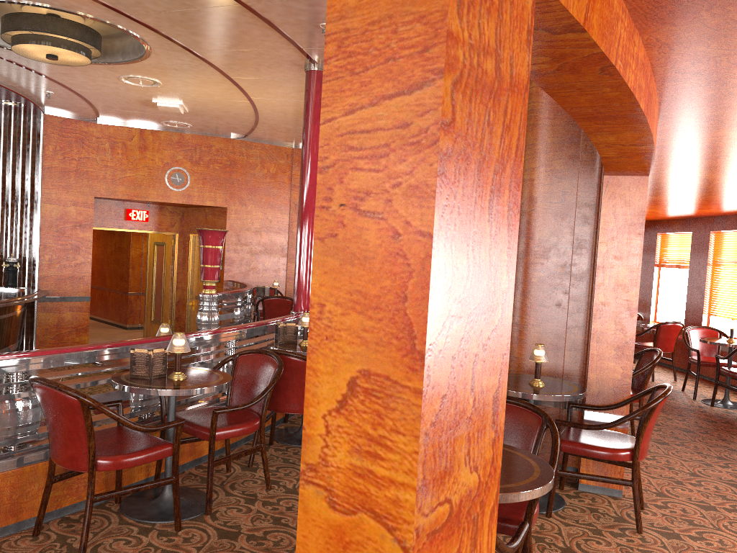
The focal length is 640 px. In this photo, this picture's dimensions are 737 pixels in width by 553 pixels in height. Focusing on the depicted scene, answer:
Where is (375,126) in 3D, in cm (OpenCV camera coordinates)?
(1, -28, 112)

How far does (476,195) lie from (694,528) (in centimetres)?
341

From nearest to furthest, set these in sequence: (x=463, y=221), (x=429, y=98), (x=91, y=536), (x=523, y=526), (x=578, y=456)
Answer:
(x=429, y=98)
(x=463, y=221)
(x=523, y=526)
(x=91, y=536)
(x=578, y=456)

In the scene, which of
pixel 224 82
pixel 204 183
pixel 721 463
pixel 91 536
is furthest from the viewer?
pixel 204 183

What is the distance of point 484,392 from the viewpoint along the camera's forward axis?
1253mm

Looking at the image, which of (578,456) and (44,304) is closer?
(578,456)

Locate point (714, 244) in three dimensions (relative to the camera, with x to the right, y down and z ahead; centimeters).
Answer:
(480, -57, 885)

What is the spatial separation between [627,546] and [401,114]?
10.3 feet

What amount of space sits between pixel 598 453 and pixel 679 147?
198cm

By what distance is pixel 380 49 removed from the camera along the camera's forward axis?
43.9 inches

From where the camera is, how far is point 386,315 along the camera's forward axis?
1.11 meters

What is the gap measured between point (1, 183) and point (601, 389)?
8459 millimetres

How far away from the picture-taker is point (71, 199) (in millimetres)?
9485

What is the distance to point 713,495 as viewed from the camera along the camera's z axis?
4.24m

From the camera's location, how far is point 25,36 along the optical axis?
535cm

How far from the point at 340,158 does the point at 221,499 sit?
9.89 feet

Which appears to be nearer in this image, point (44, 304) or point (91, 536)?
point (91, 536)

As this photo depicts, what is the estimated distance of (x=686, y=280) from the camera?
953cm

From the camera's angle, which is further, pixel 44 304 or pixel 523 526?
pixel 44 304

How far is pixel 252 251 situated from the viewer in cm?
1064

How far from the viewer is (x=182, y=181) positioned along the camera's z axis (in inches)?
398

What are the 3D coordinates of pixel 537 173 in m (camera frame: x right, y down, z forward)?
(1.20, -0.79, 4.54)

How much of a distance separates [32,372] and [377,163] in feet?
12.5
